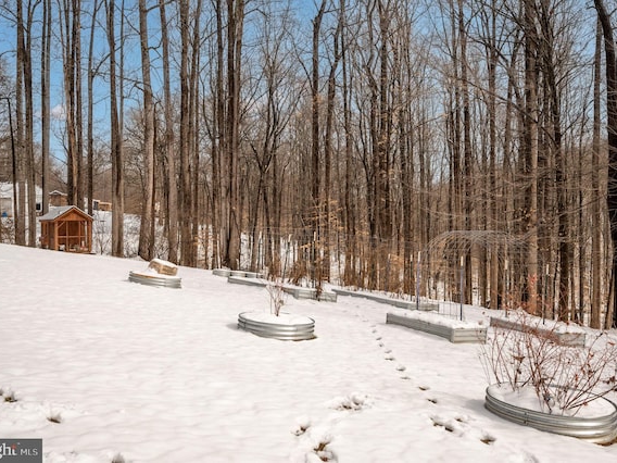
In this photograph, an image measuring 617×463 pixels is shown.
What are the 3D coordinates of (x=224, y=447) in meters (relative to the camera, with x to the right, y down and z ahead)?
(-0.53, 1.36, 2.81)

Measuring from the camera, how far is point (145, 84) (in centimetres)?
1482

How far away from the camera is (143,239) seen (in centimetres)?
1560

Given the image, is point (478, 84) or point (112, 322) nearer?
point (112, 322)

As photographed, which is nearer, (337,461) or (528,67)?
(337,461)

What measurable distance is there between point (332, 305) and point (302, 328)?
3677 millimetres

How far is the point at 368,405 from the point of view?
375 centimetres

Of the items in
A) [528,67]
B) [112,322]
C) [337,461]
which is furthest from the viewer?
[528,67]

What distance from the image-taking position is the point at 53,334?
495 centimetres

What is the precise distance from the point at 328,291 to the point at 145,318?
5.44 metres

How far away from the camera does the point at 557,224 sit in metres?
9.73

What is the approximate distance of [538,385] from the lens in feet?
12.2

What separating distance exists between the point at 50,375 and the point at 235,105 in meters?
12.1

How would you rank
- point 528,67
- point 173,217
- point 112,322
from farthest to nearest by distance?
point 173,217 → point 528,67 → point 112,322

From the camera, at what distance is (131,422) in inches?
118

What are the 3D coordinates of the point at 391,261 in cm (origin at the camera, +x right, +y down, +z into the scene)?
(248, 89, 1314)

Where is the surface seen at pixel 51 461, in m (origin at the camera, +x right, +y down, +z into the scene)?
(-1.37, 1.22, 2.37)

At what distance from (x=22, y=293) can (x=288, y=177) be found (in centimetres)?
2779

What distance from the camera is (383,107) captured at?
15.1 metres

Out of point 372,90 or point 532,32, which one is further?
point 372,90

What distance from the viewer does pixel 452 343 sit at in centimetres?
675

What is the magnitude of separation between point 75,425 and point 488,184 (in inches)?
438

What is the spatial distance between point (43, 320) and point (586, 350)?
7809 mm
